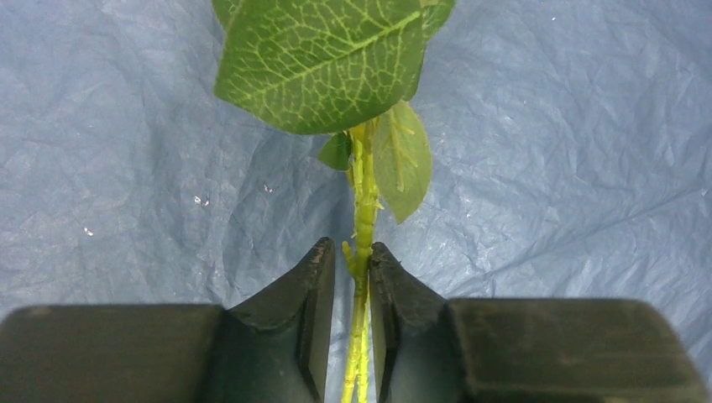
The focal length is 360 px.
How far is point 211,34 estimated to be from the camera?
0.126 metres

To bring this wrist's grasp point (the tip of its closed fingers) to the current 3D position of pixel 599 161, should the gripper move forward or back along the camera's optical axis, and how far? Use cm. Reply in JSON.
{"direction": "forward", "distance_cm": 2.0}

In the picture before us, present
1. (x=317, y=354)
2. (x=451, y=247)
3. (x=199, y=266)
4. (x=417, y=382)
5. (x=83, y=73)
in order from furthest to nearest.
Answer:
(x=451, y=247) → (x=199, y=266) → (x=83, y=73) → (x=317, y=354) → (x=417, y=382)

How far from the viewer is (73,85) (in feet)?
0.397

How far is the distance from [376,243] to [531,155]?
8.5cm

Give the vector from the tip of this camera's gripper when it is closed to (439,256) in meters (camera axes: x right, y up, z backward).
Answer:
(0.041, -0.006, -0.018)

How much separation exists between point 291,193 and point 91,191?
0.071m

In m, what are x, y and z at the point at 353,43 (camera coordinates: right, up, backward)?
(-0.001, 0.036, -0.081)

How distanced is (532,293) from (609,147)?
7.9 cm

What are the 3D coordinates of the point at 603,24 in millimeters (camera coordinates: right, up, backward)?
(105, 76, -152)

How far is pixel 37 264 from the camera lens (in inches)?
5.07

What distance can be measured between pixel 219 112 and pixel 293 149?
0.098 feet

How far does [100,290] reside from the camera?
137 millimetres

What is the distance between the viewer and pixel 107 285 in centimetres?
13.8

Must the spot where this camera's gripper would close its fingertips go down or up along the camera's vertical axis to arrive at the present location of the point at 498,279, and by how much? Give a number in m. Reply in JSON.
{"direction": "down", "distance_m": 0.019}

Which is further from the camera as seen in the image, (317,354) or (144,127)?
(144,127)

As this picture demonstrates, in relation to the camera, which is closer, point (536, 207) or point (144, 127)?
point (144, 127)

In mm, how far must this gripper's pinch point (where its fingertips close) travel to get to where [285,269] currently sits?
29

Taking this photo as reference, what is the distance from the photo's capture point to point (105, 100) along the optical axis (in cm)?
12.4

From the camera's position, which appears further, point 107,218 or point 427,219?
point 427,219

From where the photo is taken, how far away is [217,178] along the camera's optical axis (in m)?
0.138

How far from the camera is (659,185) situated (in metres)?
0.179

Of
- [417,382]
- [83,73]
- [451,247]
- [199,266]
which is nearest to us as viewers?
[417,382]

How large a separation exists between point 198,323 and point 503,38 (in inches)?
6.14

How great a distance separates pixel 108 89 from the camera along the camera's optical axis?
124mm

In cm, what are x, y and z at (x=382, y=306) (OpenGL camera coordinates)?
(0.6, -2.4, -8.4)

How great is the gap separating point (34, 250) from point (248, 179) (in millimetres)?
78
